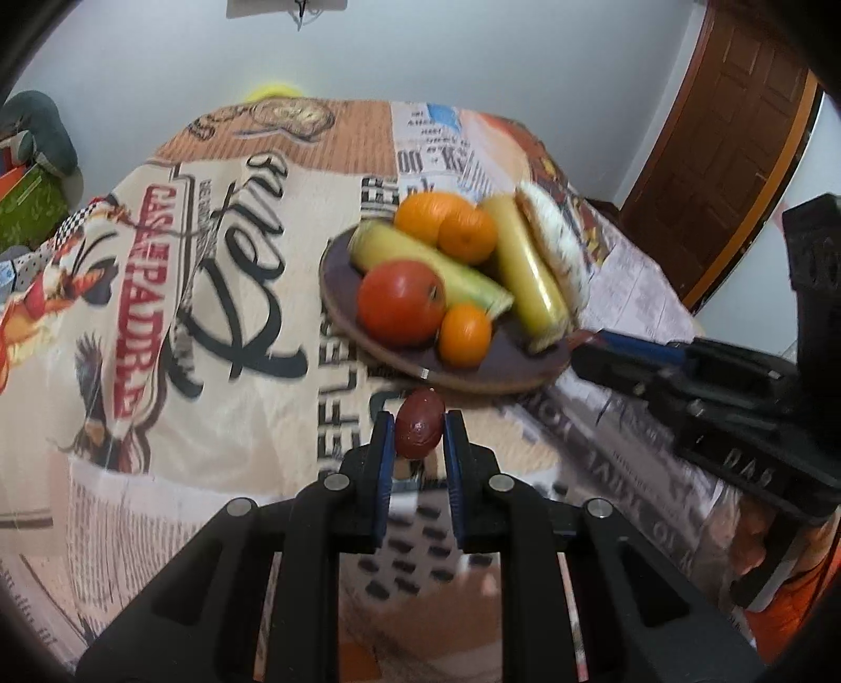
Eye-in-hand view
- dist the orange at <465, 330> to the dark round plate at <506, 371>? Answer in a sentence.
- The dark round plate at <506, 371> lies at a distance from the orange at <465, 330> of about 3.9 centimeters.
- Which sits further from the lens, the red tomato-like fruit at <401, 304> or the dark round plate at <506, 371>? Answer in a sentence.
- Out of the dark round plate at <506, 371> and the red tomato-like fruit at <401, 304>, the one further from the camera is the dark round plate.
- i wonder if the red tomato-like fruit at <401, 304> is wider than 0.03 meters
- yep
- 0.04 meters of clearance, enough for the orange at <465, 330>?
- yep
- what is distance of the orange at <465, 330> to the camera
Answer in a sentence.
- From the lens, the orange at <465, 330> is about 16.7 centimeters away.
